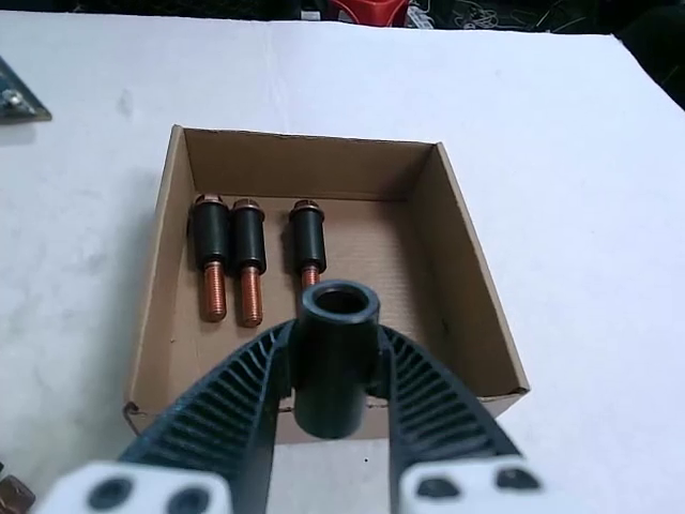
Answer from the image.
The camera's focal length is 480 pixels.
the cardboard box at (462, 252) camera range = 0.244 m
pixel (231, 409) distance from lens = 0.095 m
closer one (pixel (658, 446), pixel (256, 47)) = Pixel (658, 446)
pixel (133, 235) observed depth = 0.265 m
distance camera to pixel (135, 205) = 0.279 m
